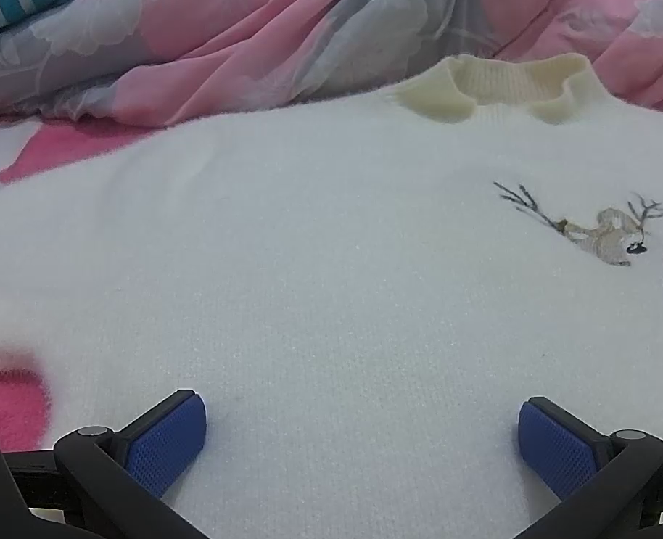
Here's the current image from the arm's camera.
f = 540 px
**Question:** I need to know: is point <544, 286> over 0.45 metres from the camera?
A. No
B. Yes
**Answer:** A

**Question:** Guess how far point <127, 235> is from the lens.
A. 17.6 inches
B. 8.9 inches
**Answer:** B

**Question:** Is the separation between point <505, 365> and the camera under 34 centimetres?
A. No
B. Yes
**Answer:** B

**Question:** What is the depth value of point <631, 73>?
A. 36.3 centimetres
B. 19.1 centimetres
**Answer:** A

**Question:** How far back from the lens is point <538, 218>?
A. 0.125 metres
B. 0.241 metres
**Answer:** B

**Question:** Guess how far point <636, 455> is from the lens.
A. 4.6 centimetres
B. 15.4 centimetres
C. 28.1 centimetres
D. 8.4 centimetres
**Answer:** D

